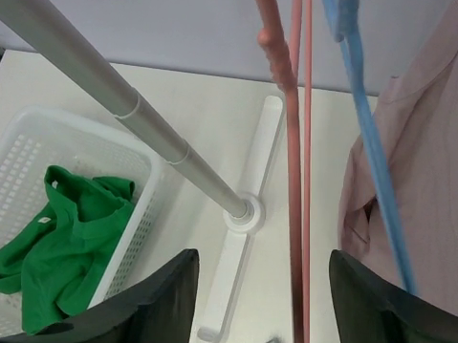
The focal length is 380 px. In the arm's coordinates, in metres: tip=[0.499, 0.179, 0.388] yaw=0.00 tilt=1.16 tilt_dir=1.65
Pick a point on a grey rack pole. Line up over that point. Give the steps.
Grey rack pole: at (83, 65)
Going straight down, the gripper lands at: (321, 298)
Gap right in the image ~ -0.087 m
Gap up in the image ~ 0.095 m
Image right, in the arm's axes = (cos(yaw), sin(yaw)) = (cos(0.00), sin(0.00)) = (1.000, 0.000)
Image up, in the arm's axes = (-sin(yaw), cos(yaw)) = (0.000, 1.000)
Move = gap right * image right + gap up * image up = -0.087 * (1.000, 0.000) + 0.095 * (0.000, 1.000) = (-0.087, 0.095) m
New position = tip + move = (0.499, 0.179) + (-0.087, 0.095) = (0.412, 0.274) m
Length of the move = sqrt((-0.087)**2 + 0.095**2) = 0.129 m
Already lined up (within 0.02 m)? 0.129 >= 0.02, so no
